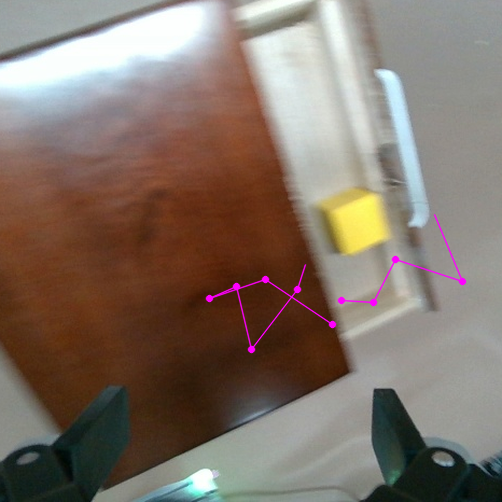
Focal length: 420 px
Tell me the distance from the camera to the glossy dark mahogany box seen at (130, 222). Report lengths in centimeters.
31.1 cm
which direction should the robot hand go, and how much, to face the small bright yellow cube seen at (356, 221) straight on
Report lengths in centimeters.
right: 9.1 cm / up: 6.7 cm
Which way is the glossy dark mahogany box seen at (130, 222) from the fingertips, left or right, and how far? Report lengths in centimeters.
left: 9.7 cm
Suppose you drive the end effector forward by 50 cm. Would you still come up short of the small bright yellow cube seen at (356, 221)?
no
